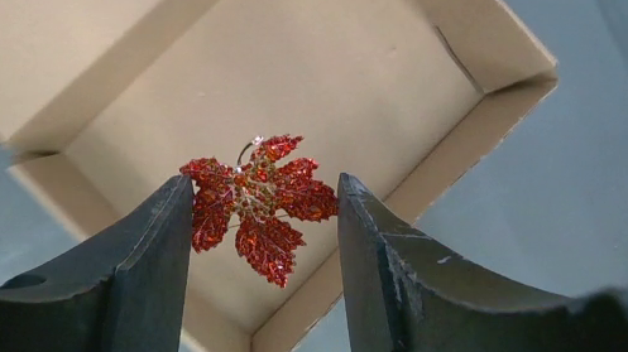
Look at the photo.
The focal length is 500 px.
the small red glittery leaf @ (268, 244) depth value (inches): 6
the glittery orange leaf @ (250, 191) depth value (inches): 6
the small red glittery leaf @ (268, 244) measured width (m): 0.02
